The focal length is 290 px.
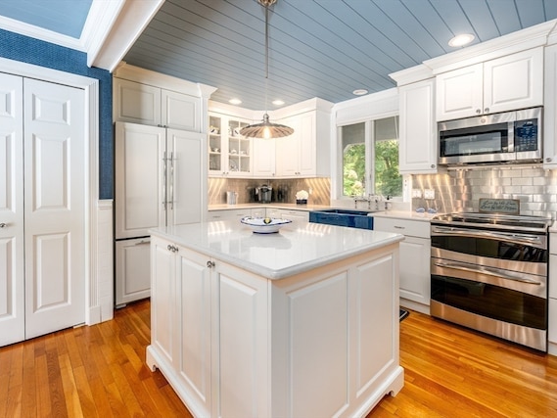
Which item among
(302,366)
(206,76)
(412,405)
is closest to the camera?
(302,366)

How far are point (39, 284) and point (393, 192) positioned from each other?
378cm

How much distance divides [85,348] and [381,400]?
7.21ft

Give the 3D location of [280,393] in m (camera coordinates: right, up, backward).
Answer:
(0.01, -0.71, -1.11)

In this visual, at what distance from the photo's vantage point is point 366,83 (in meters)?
3.41

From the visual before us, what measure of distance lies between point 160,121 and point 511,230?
3.55 m

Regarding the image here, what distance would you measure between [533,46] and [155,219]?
3812 millimetres

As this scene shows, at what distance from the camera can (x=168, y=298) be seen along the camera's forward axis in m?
1.80

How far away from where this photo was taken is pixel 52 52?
2424 millimetres

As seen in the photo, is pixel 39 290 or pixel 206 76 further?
pixel 206 76

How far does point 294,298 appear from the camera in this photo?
1161 mm

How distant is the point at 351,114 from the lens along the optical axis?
161 inches

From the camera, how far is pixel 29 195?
240 centimetres

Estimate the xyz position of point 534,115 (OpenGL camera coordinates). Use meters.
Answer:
(2.10, 0.77, -2.26)

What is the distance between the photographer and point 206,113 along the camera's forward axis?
370 cm

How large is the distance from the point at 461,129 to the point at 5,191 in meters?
3.91

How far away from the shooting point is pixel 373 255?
5.07 feet

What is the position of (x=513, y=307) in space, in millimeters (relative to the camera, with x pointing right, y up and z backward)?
(1841, -774, -2171)

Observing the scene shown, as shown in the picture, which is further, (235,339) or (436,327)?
(436,327)

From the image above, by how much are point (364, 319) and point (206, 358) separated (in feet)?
2.74

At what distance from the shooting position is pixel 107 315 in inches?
109

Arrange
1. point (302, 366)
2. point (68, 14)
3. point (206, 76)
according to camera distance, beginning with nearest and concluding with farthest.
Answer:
point (302, 366) → point (68, 14) → point (206, 76)

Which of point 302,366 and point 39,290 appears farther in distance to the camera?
point 39,290
